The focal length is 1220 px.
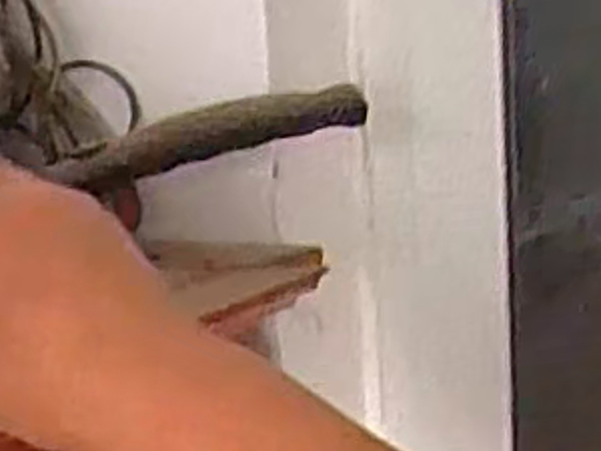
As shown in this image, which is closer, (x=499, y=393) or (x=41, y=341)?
(x=41, y=341)

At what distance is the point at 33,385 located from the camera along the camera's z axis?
1.142 ft

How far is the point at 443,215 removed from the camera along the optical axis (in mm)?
664

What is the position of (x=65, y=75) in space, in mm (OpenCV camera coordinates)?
(-127, -81, 650)

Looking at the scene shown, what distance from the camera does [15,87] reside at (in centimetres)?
61.7

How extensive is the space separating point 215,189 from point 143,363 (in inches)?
10.69

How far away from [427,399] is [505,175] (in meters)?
0.14

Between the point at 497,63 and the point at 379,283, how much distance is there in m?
0.14

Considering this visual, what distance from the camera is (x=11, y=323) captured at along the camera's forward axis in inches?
13.78

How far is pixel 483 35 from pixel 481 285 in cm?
13.3

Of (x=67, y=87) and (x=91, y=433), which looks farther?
(x=67, y=87)

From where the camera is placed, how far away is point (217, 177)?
0.62 metres

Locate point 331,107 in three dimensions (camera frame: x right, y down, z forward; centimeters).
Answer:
(1.4, -5.5, 56.8)

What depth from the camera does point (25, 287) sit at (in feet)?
1.17

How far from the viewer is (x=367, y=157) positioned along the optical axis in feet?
2.23

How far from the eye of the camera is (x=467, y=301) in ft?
2.18

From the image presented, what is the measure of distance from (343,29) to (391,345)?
18.0 centimetres

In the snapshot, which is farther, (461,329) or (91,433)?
(461,329)

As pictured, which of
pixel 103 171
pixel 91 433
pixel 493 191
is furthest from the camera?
pixel 493 191

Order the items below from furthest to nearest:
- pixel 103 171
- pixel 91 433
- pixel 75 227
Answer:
1. pixel 103 171
2. pixel 75 227
3. pixel 91 433

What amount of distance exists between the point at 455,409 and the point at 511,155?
14.5 cm

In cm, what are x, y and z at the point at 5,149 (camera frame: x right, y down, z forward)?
(-15.2, -3.9, 61.7)

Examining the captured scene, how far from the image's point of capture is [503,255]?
64.9 cm
